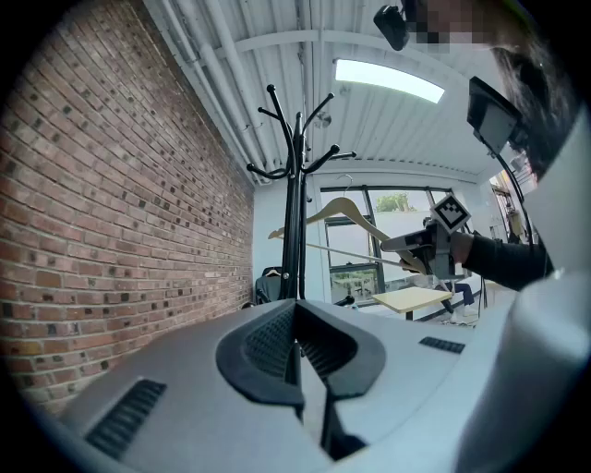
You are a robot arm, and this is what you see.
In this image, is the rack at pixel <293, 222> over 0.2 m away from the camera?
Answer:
Yes
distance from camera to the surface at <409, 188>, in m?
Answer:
Roughly 2.49 m
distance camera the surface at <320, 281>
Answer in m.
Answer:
Roughly 1.96 m
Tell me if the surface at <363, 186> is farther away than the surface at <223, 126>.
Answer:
Yes
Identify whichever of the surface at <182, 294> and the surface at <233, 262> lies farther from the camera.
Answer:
The surface at <233, 262>
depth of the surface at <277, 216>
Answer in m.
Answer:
Roughly 2.24 m
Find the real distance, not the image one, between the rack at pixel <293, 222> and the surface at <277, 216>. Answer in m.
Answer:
Roughly 1.98 m
